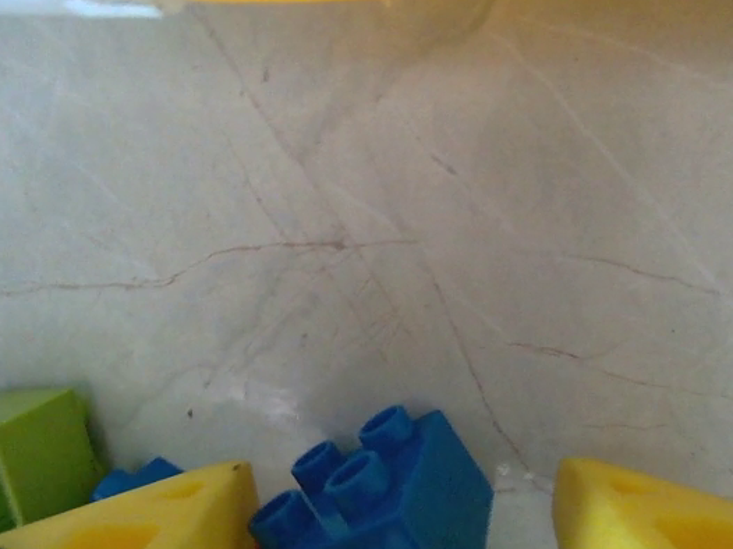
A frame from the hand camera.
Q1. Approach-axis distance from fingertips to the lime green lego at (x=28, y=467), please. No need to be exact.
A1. Around 1 centimetre.

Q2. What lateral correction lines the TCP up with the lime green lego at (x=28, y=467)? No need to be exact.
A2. Left: 7 centimetres.

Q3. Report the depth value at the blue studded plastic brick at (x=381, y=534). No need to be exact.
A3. Around 7 centimetres.

